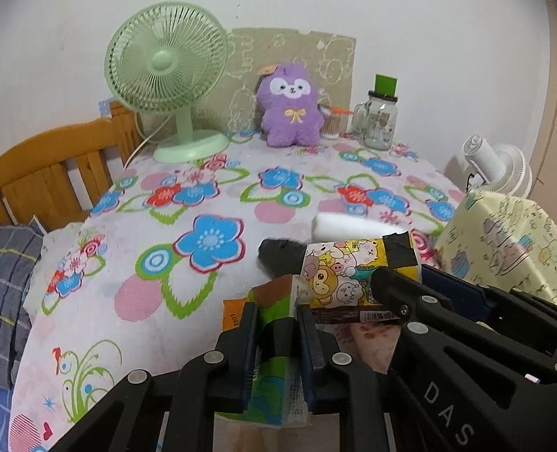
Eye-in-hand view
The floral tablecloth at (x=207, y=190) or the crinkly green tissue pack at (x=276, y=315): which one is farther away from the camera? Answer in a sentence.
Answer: Of the floral tablecloth at (x=207, y=190) and the crinkly green tissue pack at (x=276, y=315), the one farther from the camera is the floral tablecloth.
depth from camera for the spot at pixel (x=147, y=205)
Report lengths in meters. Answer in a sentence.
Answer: The spot at pixel (x=147, y=205) appears at a camera distance of 0.341 m.
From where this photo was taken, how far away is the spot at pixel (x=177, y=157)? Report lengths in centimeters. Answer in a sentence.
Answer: The distance from the camera to the spot at pixel (x=177, y=157) is 46.4 cm.
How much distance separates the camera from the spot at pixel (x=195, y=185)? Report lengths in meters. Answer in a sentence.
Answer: The depth of the spot at pixel (x=195, y=185) is 0.387 m.
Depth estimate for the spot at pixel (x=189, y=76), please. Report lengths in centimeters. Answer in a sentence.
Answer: The z-distance from the camera to the spot at pixel (x=189, y=76) is 34.4 cm.
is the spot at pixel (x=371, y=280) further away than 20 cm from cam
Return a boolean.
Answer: False
